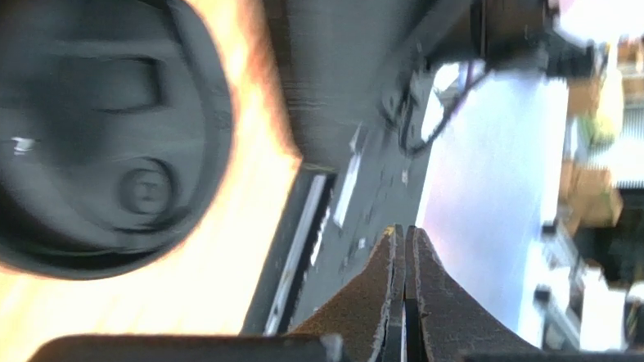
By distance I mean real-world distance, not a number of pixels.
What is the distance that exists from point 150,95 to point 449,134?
42.8 centimetres

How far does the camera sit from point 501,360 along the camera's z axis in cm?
3.1

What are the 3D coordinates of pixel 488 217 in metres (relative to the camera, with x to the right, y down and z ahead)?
(0.201, 0.044, 0.623)

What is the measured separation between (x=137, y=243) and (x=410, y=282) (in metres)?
0.08

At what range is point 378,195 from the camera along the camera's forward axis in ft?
1.41

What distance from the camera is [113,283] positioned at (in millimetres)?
260

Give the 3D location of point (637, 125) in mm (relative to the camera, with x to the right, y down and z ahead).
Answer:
(2614, -458, 4049)

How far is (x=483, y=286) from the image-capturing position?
608 millimetres

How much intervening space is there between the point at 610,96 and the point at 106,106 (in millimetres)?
4499

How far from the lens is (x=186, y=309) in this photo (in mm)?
291

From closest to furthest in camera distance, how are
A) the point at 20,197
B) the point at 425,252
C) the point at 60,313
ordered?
the point at 425,252
the point at 20,197
the point at 60,313

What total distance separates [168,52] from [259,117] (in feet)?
0.58

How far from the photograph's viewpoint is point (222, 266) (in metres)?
0.31

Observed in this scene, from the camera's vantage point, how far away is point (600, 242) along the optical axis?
444.8cm

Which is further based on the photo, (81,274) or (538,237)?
(538,237)

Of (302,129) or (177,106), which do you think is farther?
(177,106)

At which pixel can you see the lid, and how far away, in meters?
[54, 113], 0.141 meters

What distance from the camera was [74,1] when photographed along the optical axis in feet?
0.48
